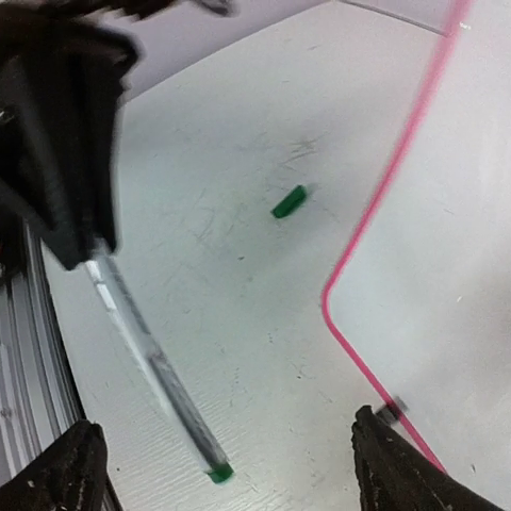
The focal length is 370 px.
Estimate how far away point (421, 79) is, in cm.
40.9
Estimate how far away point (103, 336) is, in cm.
34.8
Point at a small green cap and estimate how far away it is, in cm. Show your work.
Position in the image: (290, 201)
Edge pixels: (275, 218), (306, 187)
Size in the image = sqrt((306 - 275)^2 + (218 - 187)^2) = 44 px
Actual size: about 4.5 cm
Depth = focal length * actual size / size in the image = 370 * 4.5 / 44 = 37.8 cm
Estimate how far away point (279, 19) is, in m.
0.647
